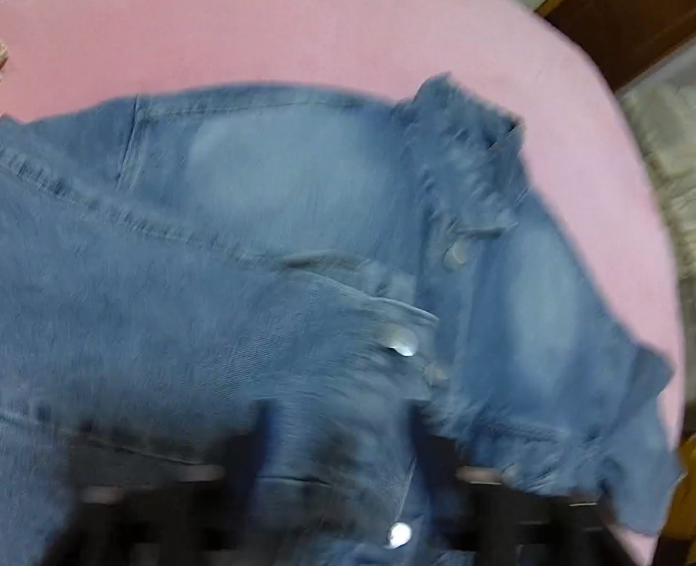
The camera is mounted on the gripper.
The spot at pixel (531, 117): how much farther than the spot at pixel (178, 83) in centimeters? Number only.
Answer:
21.0
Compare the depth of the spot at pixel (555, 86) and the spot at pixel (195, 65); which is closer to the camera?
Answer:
spot at pixel (195, 65)
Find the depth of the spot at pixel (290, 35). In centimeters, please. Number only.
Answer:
34.1
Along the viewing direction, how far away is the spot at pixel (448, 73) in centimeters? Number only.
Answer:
42.3
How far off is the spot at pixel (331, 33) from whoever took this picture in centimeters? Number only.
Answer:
36.9
